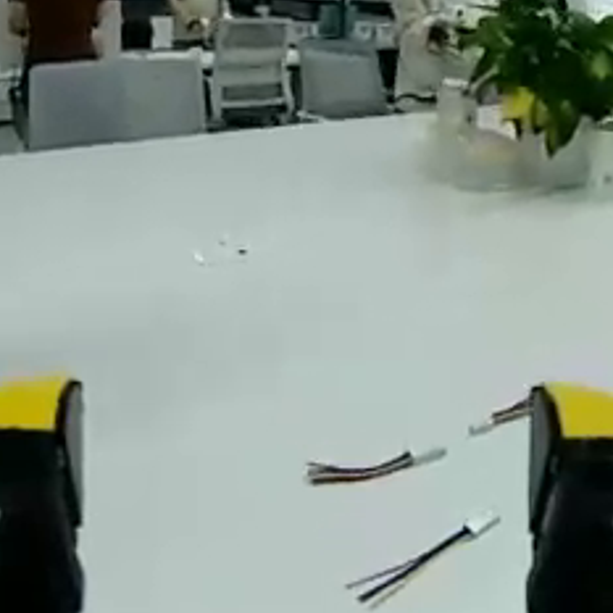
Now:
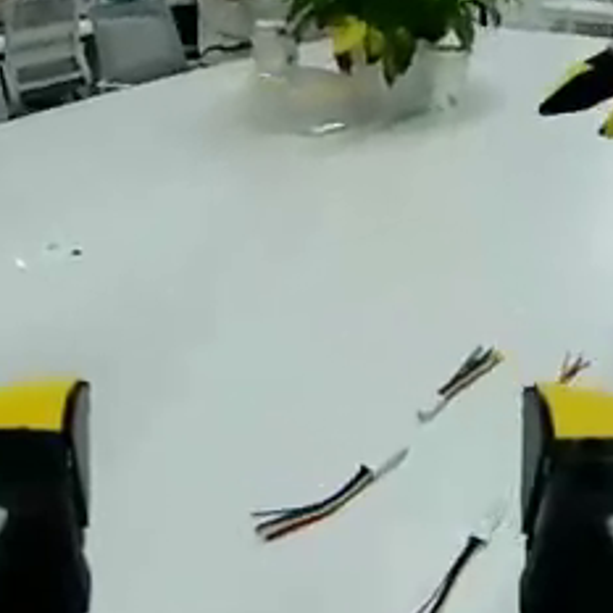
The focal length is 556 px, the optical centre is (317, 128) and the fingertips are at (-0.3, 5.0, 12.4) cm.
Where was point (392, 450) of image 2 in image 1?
[433, 446]
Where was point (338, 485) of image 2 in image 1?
[382, 460]
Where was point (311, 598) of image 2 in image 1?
[331, 536]
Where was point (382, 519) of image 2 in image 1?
[406, 493]
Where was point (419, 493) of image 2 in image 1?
[443, 483]
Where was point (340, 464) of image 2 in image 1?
[392, 446]
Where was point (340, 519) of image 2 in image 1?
[376, 485]
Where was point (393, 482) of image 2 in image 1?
[428, 470]
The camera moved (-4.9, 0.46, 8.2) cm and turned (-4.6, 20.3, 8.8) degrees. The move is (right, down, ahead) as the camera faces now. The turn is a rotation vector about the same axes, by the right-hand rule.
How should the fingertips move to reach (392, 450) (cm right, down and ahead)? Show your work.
Match in image 1: (433, 446)
Lens distortion: too large to triangulate
Depth by eye ≈ 26.3 cm
Right of the camera ≈ 4.1 cm
Down from the camera ≈ 17.4 cm
Offset = (right, down, depth) − fingertips = (4.1, 17.4, 26.3) − (-0.3, 5.0, 12.4) = (4.4, 12.4, 13.9) cm
Between the fingers? no
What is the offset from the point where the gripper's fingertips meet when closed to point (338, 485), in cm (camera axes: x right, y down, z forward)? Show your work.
Match in image 1: (382, 460)
Lens distortion: too large to triangulate
Depth by eye ≈ 24.1 cm
Right of the camera ≈ 1.1 cm
Down from the camera ≈ 18.2 cm
Offset = (right, down, depth) − fingertips = (1.1, 18.2, 24.1) − (-0.3, 5.0, 12.4) = (1.4, 13.2, 11.7) cm
Between the fingers? no
